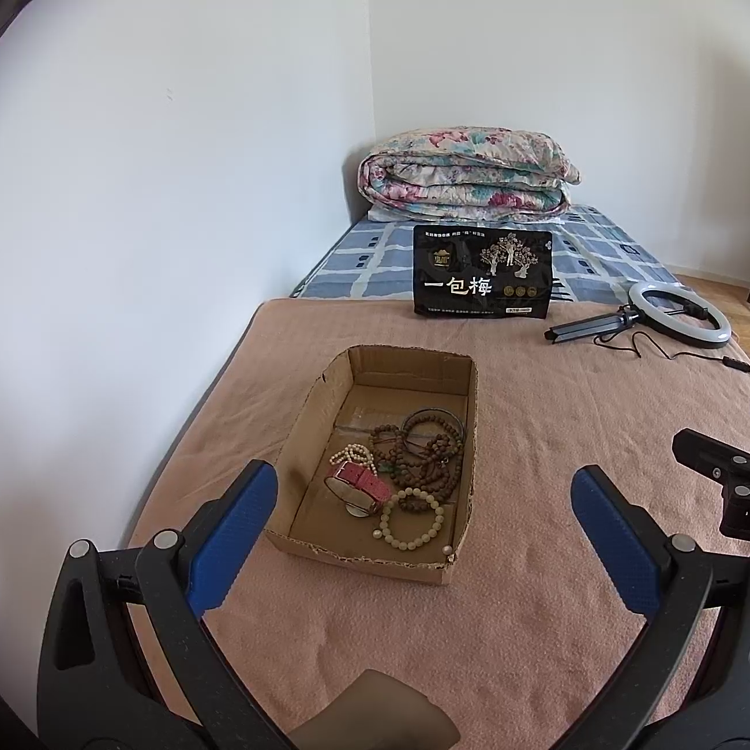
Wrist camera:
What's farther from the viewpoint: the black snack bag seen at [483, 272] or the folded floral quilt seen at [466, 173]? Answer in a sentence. Comparing the black snack bag seen at [483, 272] with the folded floral quilt seen at [466, 173], the object at greater depth is the folded floral quilt.
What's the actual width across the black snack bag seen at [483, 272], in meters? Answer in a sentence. In reality, the black snack bag seen at [483, 272] is 0.150 m wide.
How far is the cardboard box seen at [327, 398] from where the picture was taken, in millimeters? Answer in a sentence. Relative to the camera, the cardboard box seen at [327, 398] sits at a depth of 407 mm.
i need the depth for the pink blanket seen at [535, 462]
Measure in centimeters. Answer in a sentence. Measured from the camera, the pink blanket seen at [535, 462] is 36.4 cm away.
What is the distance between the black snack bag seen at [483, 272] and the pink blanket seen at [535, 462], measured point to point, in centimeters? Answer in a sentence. The distance separating the black snack bag seen at [483, 272] and the pink blanket seen at [535, 462] is roughly 32.8 cm.
